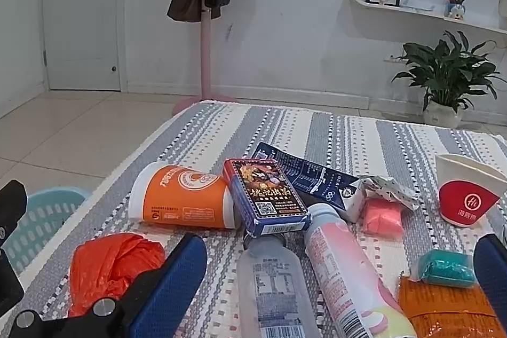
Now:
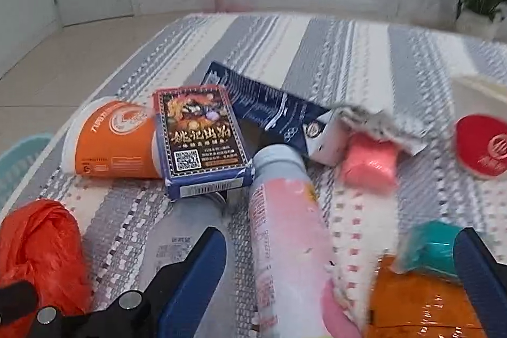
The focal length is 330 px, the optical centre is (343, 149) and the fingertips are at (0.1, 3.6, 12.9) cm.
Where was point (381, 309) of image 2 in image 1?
[406, 306]
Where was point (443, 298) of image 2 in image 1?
[447, 297]
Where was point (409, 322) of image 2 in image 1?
[427, 312]
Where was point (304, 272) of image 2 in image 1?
[363, 274]
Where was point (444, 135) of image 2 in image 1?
[429, 201]
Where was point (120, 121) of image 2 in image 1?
[189, 180]
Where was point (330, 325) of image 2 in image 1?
[389, 303]
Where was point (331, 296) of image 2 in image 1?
[384, 288]
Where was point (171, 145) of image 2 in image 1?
[251, 198]
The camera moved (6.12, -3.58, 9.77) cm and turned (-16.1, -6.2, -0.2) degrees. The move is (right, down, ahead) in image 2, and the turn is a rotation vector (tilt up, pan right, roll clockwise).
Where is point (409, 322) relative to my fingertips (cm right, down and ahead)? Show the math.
In image 1: (427, 312)
Lens distortion: large, but it mostly cancels out here
Corrected for the turn = (427, 312) rotated by (16.1, 6.2, 0.2) degrees = (456, 212)
Shift in y = 212 − 322 = -110 px
Pixels from centre = 212 − 149 = 63 px
Depth = (focal length × move down − pixels from centre × move ahead) ÷ shift = (330 × (-3.58) − 63 × 9.77) ÷ (-110) = (-1181.4 − 615.51) ÷ (-110) = -1796.91 ÷ (-110) = 16.3 cm
Right of the camera ≈ 3.7 cm
Down from the camera ≈ 9.6 cm
Offset = (right, down, depth) − fingertips = (3.7, 9.6, 16.3) − (0.1, 3.6, 12.9) = (3.6, 6.0, 3.4) cm
Between the fingers? no
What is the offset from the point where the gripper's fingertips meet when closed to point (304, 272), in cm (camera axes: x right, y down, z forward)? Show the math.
In image 1: (363, 274)
Lens distortion: small
Corrected for the turn = (363, 274) rotated by (16.1, 6.2, 0.2) degrees = (397, 177)
Shift in y = 177 − 272 = -95 px
Pixels from centre = 177 − 149 = 28 px
Depth = (focal length × move down − pixels from centre × move ahead) ÷ shift = (330 × (-3.58) − 28 × 9.77) ÷ (-95) = (-1181.4 − 273.56) ÷ (-95) = -1454.96 ÷ (-95) = 15.3 cm
Right of the camera ≈ -1.9 cm
Down from the camera ≈ 6.0 cm
Offset = (right, down, depth) − fingertips = (-1.9, 6.0, 15.3) − (0.1, 3.6, 12.9) = (-2.0, 2.4, 2.4) cm
Between the fingers? no
